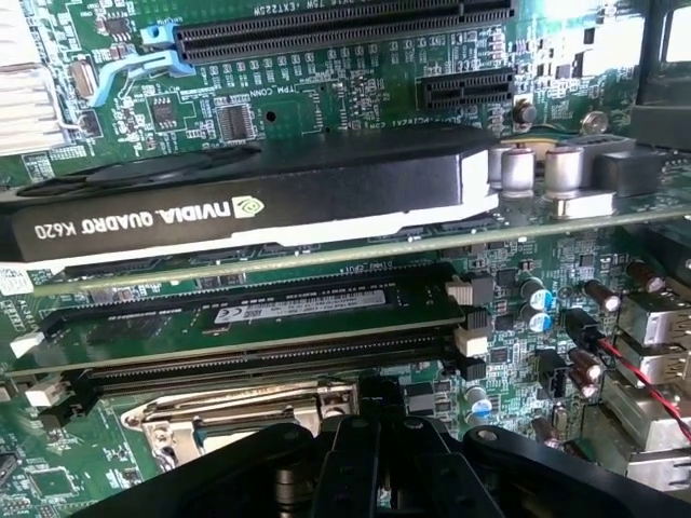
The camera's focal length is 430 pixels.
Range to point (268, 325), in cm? about 12.6 cm
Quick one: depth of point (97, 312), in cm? about 14.6 cm
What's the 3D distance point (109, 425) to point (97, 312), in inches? about 2.2 in
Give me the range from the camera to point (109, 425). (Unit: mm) about 171 mm
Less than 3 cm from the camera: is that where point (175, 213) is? no
